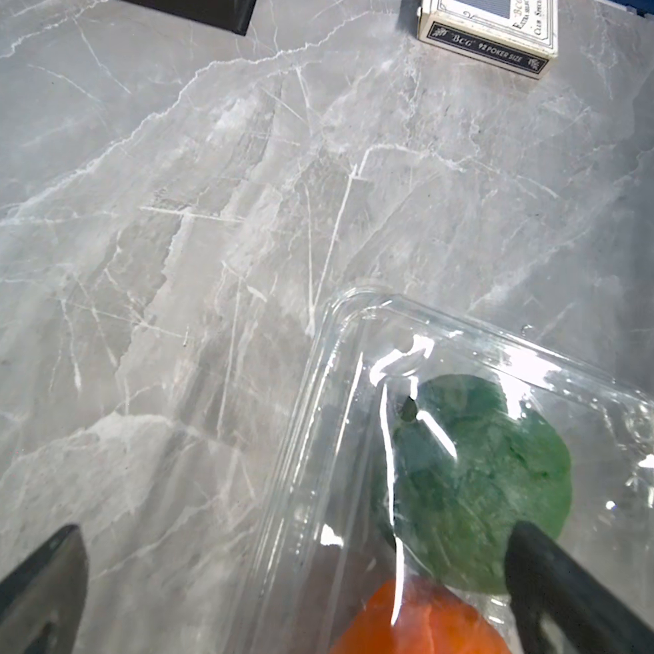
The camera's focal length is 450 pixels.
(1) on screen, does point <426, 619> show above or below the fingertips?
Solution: Below.
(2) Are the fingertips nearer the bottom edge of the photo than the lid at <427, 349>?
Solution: Yes.
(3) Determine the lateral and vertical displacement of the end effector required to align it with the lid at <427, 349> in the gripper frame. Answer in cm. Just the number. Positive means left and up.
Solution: (-6.1, -3.4)
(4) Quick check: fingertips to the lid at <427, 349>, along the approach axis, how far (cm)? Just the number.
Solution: 12.3
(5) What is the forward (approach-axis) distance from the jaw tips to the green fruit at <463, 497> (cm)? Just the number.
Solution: 4.7
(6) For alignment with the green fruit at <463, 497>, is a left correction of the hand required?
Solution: No.
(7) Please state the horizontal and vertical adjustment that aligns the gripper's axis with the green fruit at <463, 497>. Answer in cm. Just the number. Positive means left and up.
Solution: (-5.6, -4.1)
